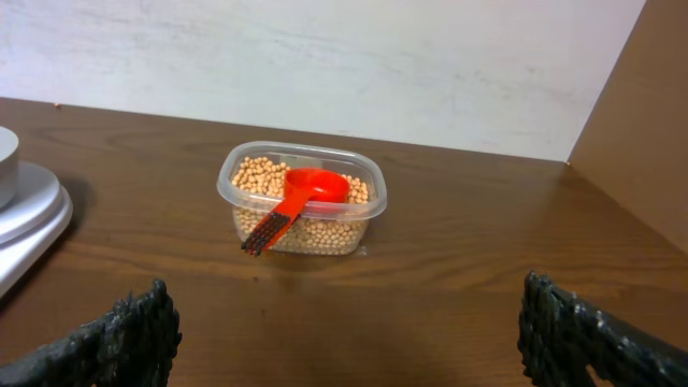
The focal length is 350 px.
**how much further forward from the gripper tips to the white scale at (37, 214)
Use inches.**
approx. 7.1 inches

**Lateral offset direction of the white scale relative to the TCP: left or right?**
left

